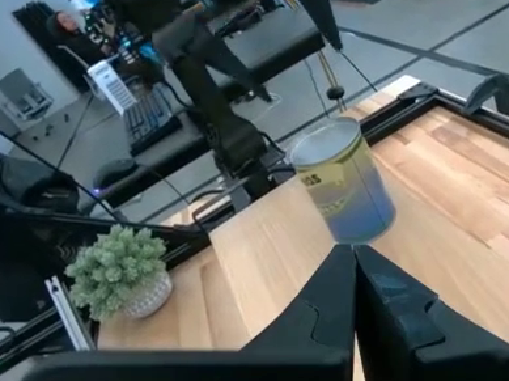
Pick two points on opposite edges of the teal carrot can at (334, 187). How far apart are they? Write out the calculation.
True size ≈ 6.0 cm
Opposite edges: (311, 198), (375, 169)
Size in pixels = √((375 - 311)² + (198 - 169)²) = 70 px
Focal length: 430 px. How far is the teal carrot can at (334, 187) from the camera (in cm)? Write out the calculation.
Depth = focal length · true size / size in pixels = 430 · 6.0 / 70 = 36.9 cm
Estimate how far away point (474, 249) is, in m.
0.334
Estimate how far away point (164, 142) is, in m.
1.126
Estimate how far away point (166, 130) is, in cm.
115.9
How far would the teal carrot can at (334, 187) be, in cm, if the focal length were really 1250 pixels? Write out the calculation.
Depth = focal length · true size / size in pixels = 1250 · 6.0 / 70 = 107.1 cm
